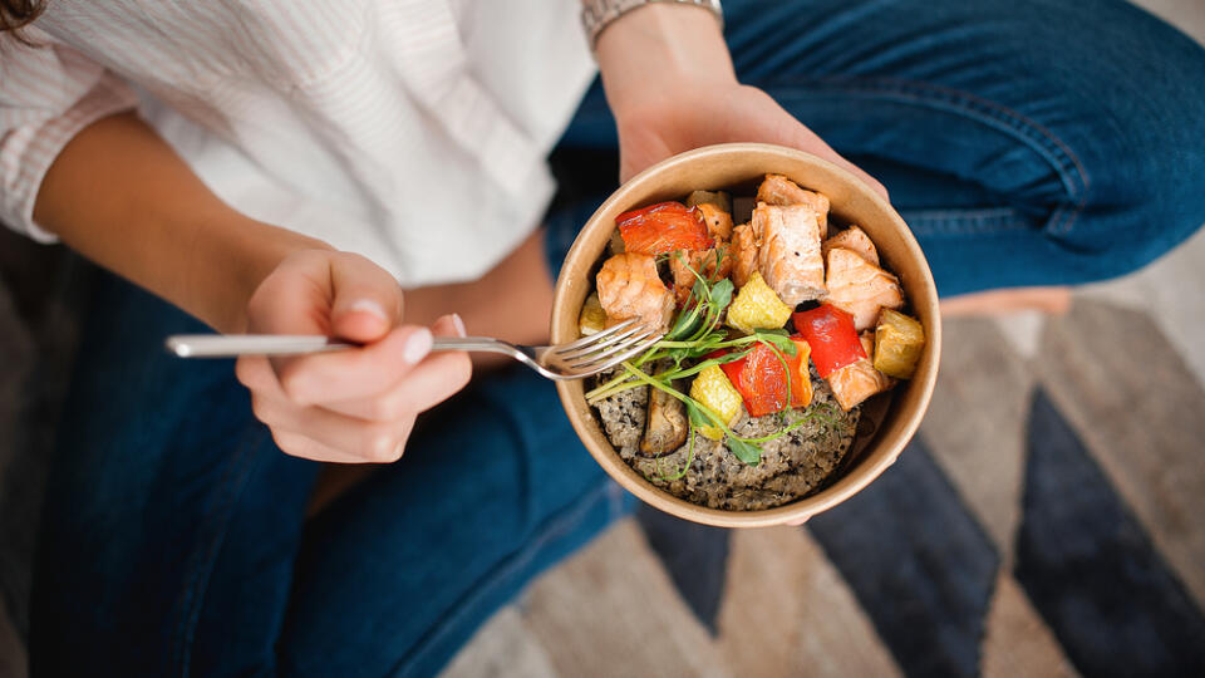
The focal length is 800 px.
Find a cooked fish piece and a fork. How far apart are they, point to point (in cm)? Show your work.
Cooked fish piece: pixel (790, 251), depth ≈ 31.4 cm
Fork: pixel (532, 357), depth ≈ 31.5 cm
Difference across the image ≈ 11.0 cm
Depth difference = 31.5 − 31.4 = 0.1 cm
Total distance = √(difference across the image² + depth difference²) = √(11.0² + 0.1²) = 11.0 cm
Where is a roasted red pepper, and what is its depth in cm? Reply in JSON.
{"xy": [770, 378], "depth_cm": 32.3}
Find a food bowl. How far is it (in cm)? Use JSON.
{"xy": [739, 181], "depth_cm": 34.6}
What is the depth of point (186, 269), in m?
0.384
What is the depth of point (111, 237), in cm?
40.4
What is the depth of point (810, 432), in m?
0.333
